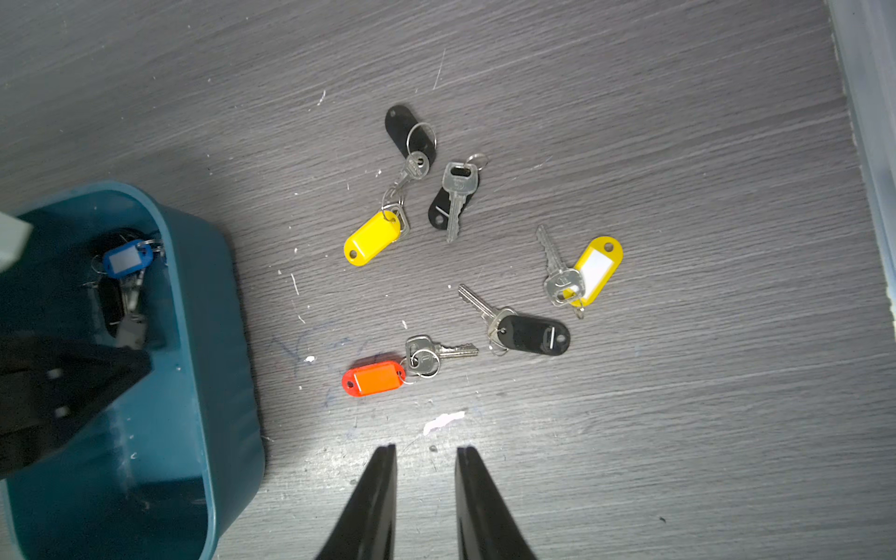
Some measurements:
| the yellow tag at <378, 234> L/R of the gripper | Left. |
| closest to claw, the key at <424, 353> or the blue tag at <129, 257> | The key. |
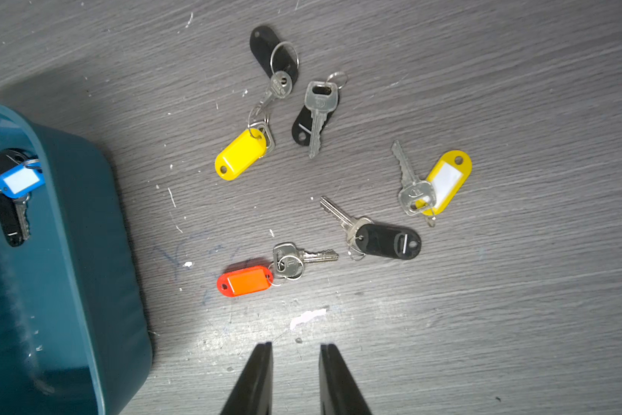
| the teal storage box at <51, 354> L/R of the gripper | Left. |
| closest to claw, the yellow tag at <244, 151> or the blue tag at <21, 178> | The yellow tag. |
